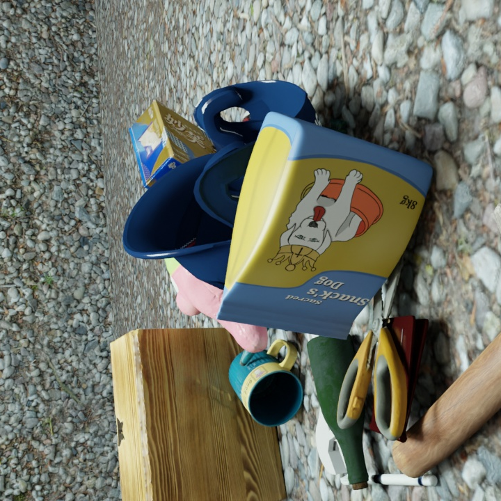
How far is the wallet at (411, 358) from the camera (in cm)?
62.7
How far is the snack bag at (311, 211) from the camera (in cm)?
62.9
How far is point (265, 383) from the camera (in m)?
0.90
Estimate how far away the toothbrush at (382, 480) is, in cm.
69.6
